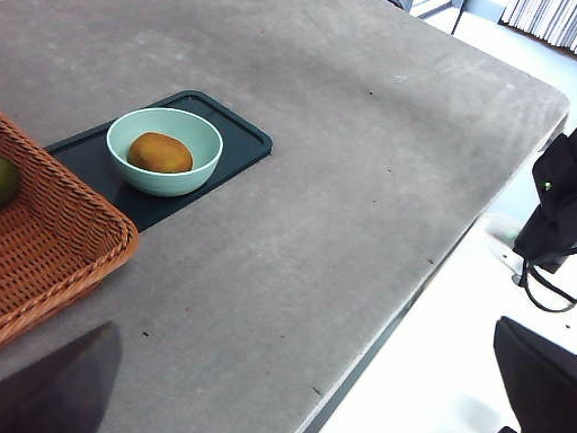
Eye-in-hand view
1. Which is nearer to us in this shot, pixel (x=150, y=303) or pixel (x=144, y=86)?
pixel (x=150, y=303)
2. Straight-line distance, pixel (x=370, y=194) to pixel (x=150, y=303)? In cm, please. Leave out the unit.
30.8
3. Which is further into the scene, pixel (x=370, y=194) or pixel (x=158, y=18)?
pixel (x=158, y=18)
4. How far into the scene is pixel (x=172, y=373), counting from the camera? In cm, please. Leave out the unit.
43.5
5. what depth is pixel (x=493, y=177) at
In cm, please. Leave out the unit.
73.0
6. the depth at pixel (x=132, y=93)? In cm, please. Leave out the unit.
71.2
